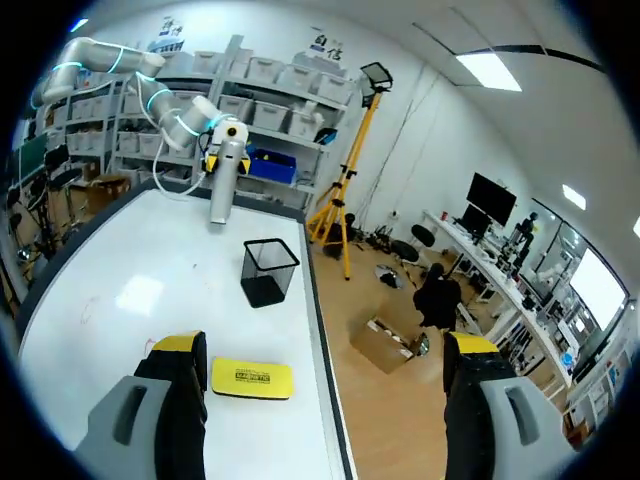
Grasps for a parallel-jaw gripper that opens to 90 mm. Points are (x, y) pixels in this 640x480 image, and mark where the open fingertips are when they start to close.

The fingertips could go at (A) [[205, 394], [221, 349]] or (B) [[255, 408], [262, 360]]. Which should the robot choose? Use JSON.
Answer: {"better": "B", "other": "slips"}

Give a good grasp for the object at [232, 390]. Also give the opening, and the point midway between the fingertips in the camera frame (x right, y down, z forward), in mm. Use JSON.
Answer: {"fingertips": [[251, 361], [252, 406]], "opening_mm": 72, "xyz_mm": [-100, 189, 231]}

